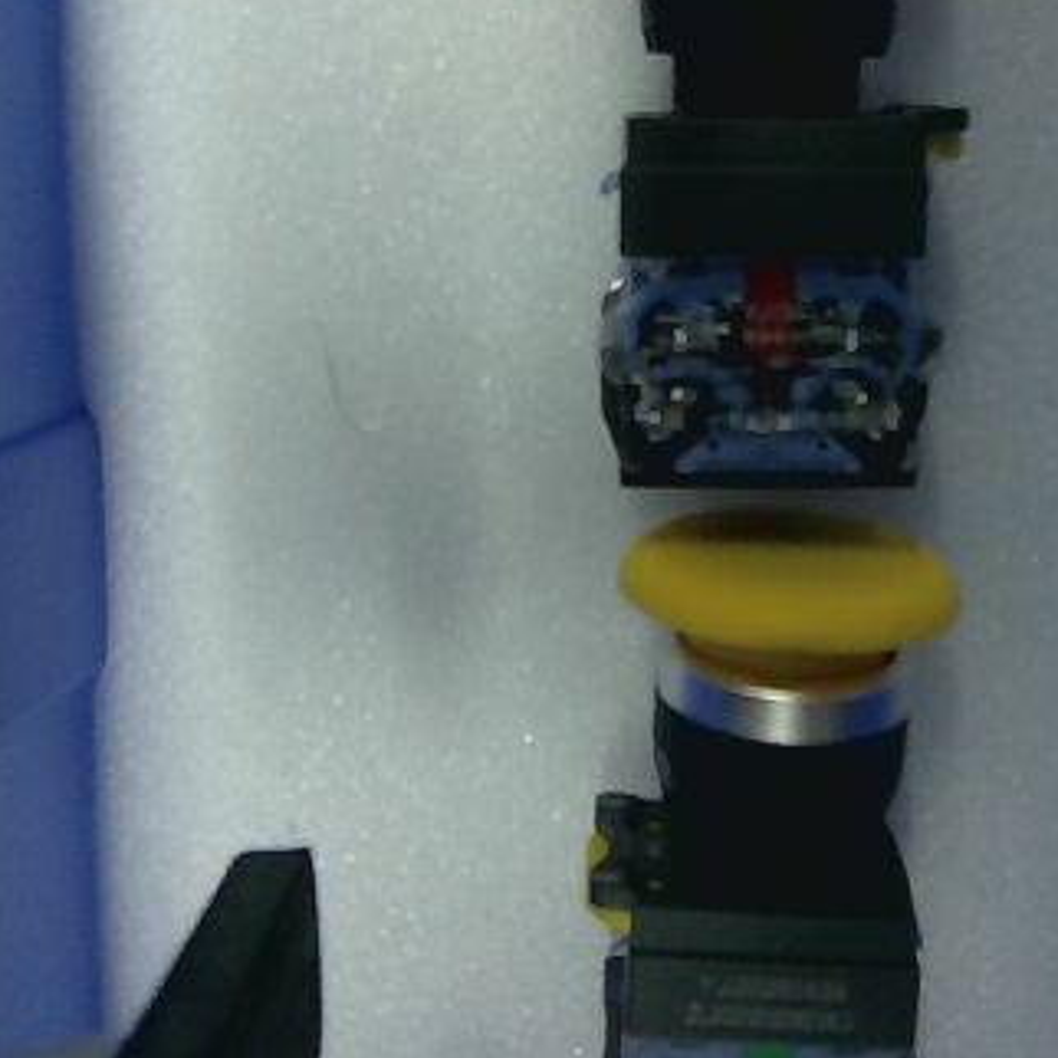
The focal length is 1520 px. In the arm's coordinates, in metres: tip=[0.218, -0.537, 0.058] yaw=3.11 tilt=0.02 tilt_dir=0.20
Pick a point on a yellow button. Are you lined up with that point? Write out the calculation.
Yellow button: pixel (747, 579)
Spot straight below the gripper: (790, 823)
Gap right in the picture ~ -0.005 m
Gap up in the picture ~ 0.028 m
Picture right, in the arm's axes = (cos(yaw), sin(yaw)) = (cos(3.11), sin(3.11)) = (-1.000, 0.032)
Picture up, in the arm's axes = (-sin(yaw), cos(yaw)) = (-0.032, -1.000)
Move = gap right * picture right + gap up * picture up = -0.005 * (-1.000, 0.032) + 0.028 * (-0.032, -1.000) = (0.004, -0.028) m
Goal = tip + move = (0.218, -0.537) + (0.004, -0.028) = (0.222, -0.565) m
Distance to move = sqrt(0.004**2 + (-0.028)**2) = 0.028 m
Lined up (within 0.02 m)? 0.028 >= 0.02, so no
